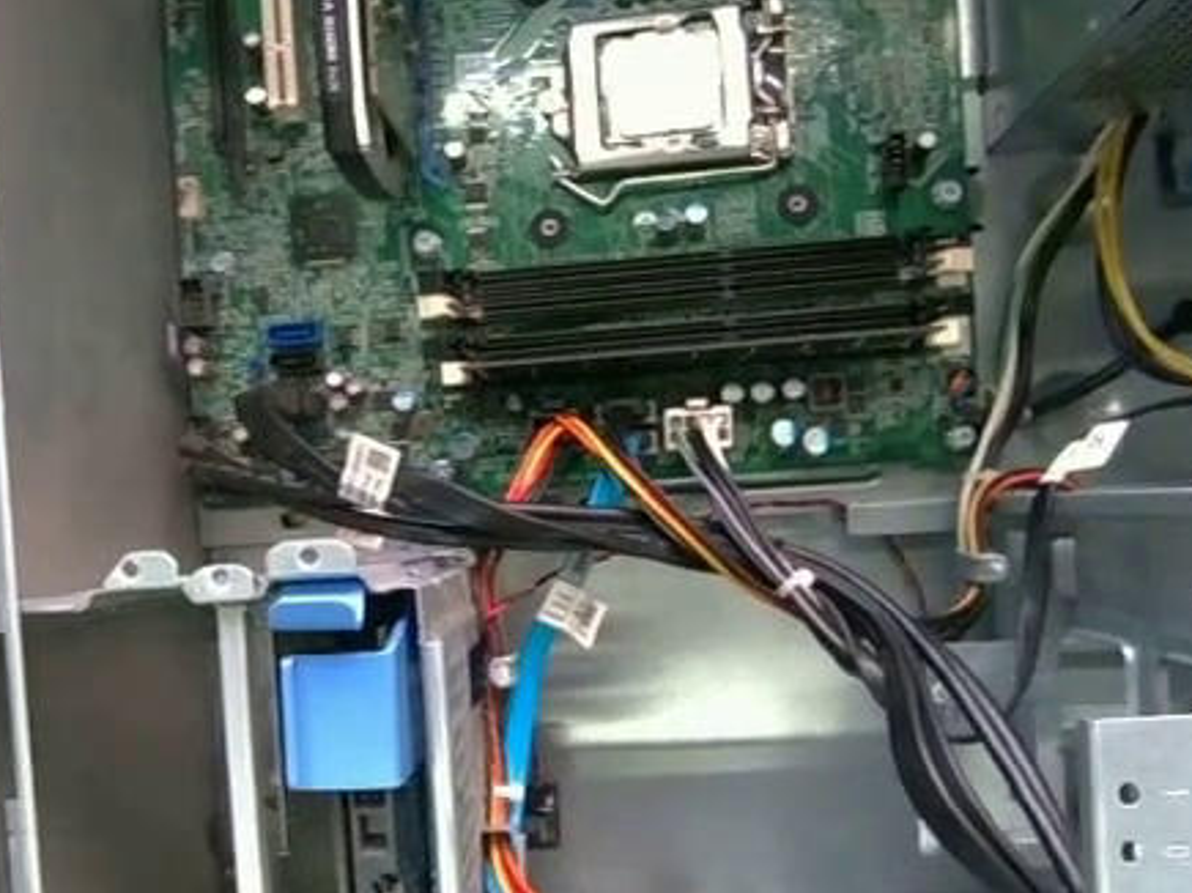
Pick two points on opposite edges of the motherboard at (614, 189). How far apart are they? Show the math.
Real span: about 24.7 cm
Opposite edges: (176, 189), (971, 189)
Apparent span = 971 - 176 = 795 px
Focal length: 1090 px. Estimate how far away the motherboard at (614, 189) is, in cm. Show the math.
Distance from the camera = focal length * real span / apparent span = 1090 * 24.7 / 795 = 33.9 cm
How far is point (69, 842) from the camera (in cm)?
26.3
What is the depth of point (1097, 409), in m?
0.328
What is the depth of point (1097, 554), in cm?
25.3
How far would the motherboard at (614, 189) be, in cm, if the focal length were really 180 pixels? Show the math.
Distance from the camera = focal length * real span / apparent span = 180 * 24.7 / 795 = 5.6 cm
